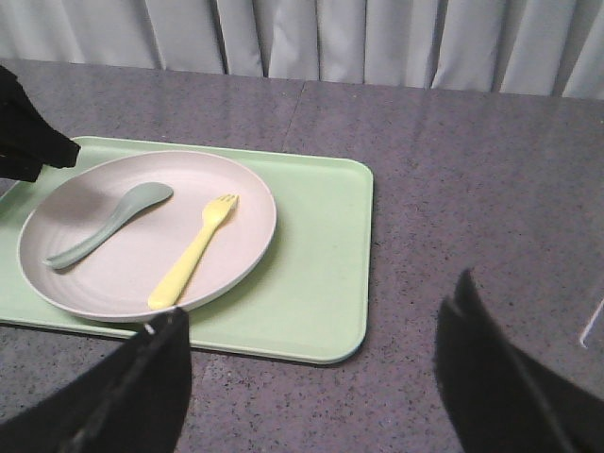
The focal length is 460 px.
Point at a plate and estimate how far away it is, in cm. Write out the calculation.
Pixel: (108, 287)
Edge pixels: (21, 266), (275, 205)
Size in pixels = √((275 − 21)² + (266 − 205)²) = 261 px
Physical size ≈ 21.9 cm
Distance from the camera = focal length × physical size ÷ size in pixels = 460 × 21.9 ÷ 261 = 38.6 cm
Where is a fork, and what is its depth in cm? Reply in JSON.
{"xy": [164, 296], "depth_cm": 38.4}
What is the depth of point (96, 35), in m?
0.75
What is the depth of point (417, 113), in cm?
65.6
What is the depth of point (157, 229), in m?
0.45
